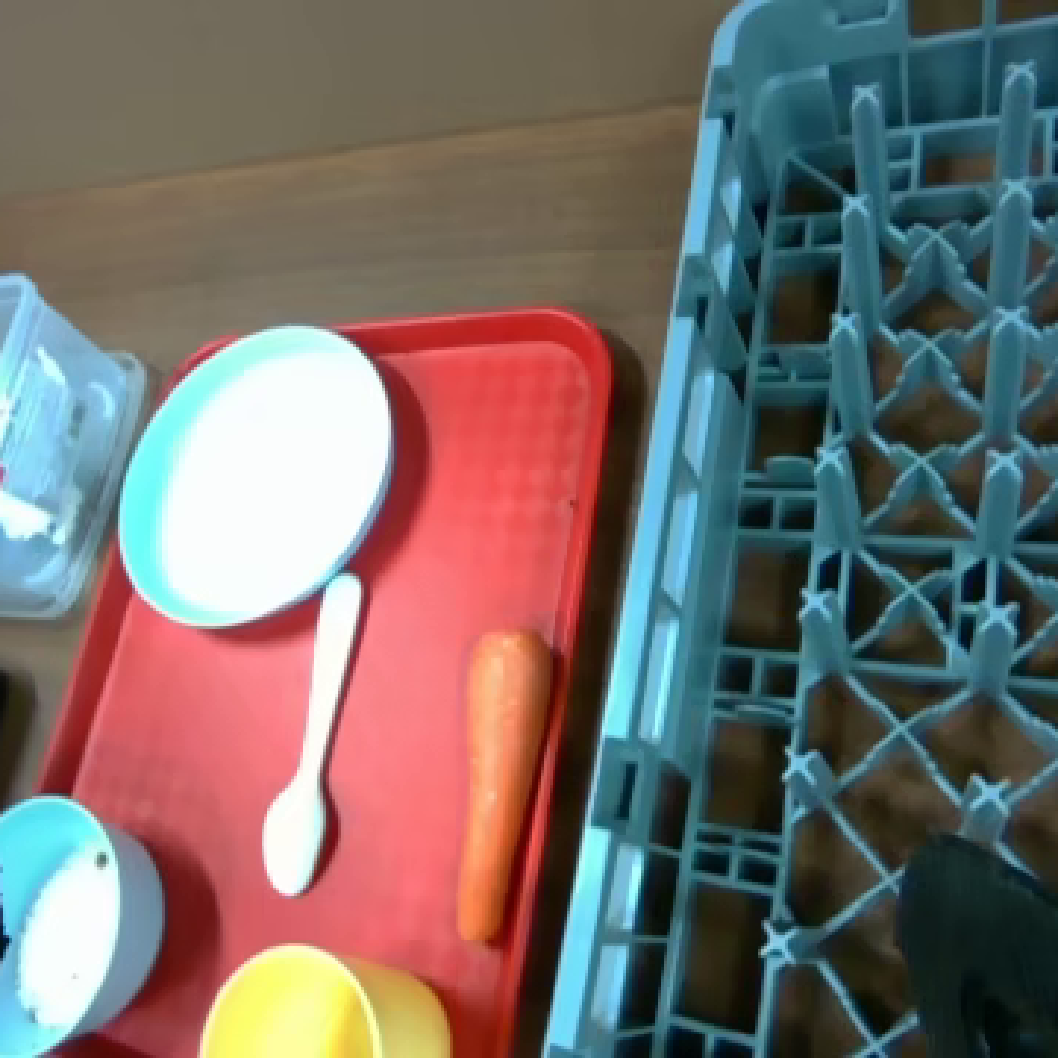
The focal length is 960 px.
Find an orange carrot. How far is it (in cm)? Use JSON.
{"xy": [509, 665], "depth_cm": 40.9}
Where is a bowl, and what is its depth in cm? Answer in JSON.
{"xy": [310, 1003], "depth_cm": 36.3}
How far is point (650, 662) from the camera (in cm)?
34.3
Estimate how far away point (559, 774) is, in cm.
40.7
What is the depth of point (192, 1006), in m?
0.450
